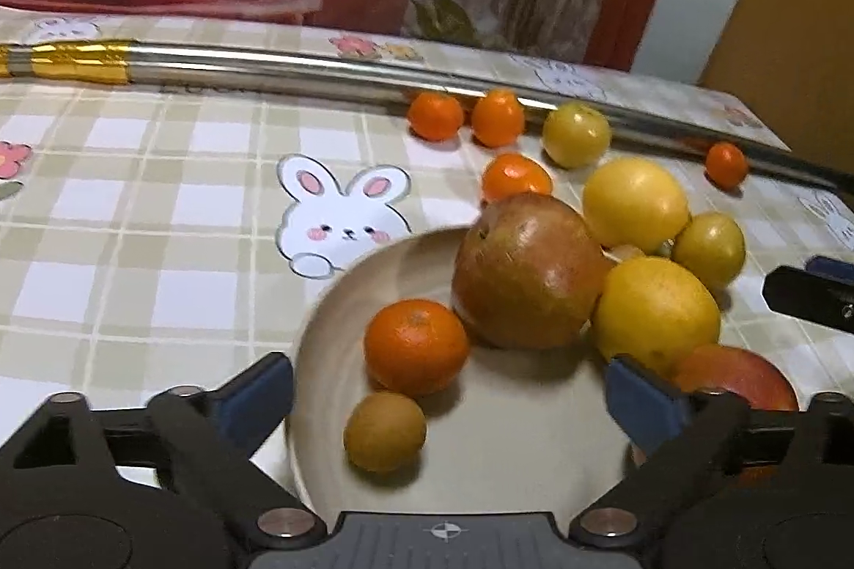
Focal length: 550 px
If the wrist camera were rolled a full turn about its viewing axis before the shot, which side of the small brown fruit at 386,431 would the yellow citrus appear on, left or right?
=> Right.
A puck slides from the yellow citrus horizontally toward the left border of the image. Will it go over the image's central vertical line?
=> Yes.
